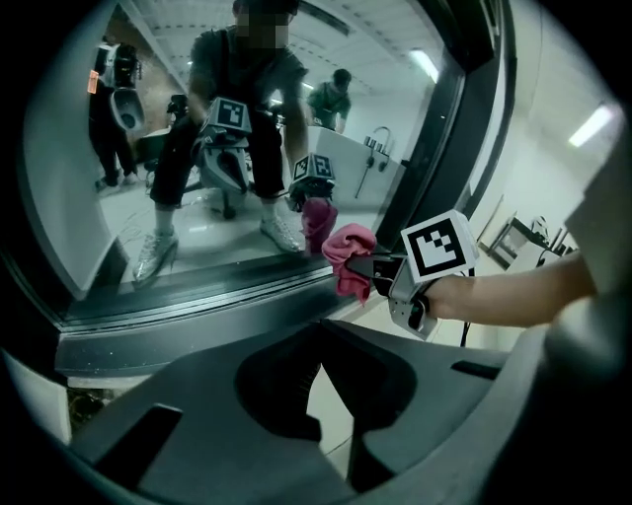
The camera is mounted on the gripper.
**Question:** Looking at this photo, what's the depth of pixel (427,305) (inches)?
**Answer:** 6.4 inches

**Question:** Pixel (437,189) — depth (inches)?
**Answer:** 13.2 inches

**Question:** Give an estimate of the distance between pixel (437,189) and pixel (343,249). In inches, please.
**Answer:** 13.9 inches

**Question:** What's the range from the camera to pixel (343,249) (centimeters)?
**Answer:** 25.2 centimeters

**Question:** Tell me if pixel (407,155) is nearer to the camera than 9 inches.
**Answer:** no

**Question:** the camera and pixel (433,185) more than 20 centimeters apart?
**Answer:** yes

